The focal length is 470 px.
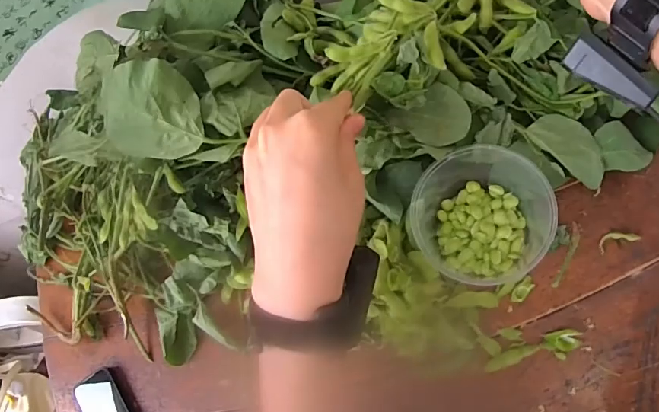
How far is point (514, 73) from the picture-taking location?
38.2 centimetres

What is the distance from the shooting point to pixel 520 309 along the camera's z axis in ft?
1.258

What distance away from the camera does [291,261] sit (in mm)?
263

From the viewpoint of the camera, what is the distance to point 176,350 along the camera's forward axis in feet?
1.464

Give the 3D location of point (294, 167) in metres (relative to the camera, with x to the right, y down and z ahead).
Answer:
(-0.020, -0.020, 0.260)

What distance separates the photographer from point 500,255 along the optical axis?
392 mm

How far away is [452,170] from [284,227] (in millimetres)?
214

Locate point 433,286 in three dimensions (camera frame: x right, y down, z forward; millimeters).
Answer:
(83, 68, 382)

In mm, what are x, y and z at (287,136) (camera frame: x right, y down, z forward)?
(-24, -38, 263)

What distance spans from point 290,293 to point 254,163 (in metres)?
0.077

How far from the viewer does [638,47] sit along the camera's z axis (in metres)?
0.243

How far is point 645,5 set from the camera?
217mm

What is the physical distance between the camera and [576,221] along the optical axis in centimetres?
38.9

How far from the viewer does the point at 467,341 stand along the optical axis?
38.0cm
